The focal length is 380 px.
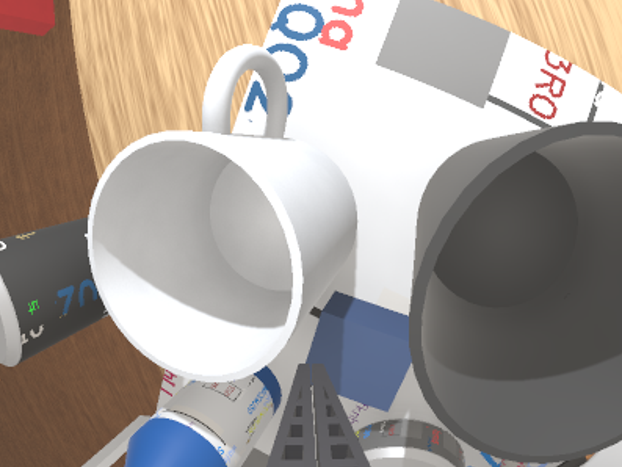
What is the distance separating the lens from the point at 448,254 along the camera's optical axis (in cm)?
18.6

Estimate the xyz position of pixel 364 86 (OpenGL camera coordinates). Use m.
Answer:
(0.028, 0.074, -0.184)

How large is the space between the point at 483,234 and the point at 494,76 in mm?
80

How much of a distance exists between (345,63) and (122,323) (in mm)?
162

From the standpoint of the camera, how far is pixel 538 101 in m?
0.161

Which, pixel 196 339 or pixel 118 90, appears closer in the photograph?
pixel 196 339

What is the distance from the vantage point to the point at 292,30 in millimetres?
188

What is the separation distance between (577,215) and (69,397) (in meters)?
2.245

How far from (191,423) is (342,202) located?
0.426 ft

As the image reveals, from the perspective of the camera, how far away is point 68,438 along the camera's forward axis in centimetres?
178.1

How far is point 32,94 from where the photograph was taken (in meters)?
1.302

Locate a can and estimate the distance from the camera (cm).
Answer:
(28, 290), 11.8 cm

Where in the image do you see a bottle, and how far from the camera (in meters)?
(190, 452), 0.152 meters

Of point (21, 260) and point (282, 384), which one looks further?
point (282, 384)

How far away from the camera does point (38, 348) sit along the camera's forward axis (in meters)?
0.125

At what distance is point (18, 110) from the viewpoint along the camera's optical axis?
1349mm

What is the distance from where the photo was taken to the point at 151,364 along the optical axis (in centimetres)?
137.2

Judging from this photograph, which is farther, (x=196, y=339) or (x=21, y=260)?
(x=196, y=339)

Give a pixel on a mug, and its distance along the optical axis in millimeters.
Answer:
[220, 234], 220 millimeters

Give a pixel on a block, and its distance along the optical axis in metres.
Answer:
(362, 350), 0.182 metres

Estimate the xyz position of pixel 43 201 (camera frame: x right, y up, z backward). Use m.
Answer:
(-1.170, 0.139, -1.388)
